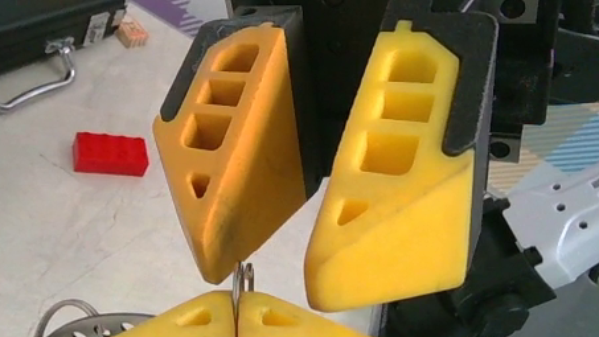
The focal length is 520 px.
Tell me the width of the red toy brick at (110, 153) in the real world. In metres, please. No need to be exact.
0.03 m.
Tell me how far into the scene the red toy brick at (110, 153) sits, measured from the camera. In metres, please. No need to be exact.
0.46 m.
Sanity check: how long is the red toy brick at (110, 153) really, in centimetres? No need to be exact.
7 cm.
